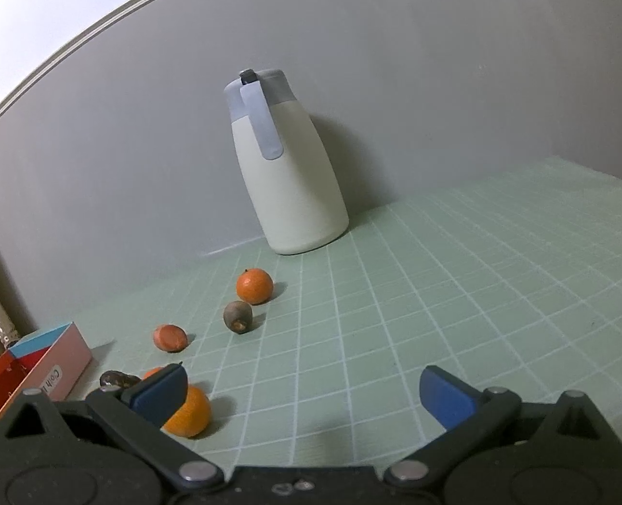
**Depth comparison between the surface at <497, 225> and the orange seen at <191, 414>: which is farther?
(A) the surface at <497, 225> (B) the orange seen at <191, 414>**
(A)

**Distance of the surface at <99, 283> from the lens?
(A) 33.6 centimeters (B) 68.6 centimeters**
(B)

**Identify whichever of the surface at <275, 436> and the surface at <368, 285> lies farther from the camera.
(A) the surface at <368, 285> (B) the surface at <275, 436>**
(A)

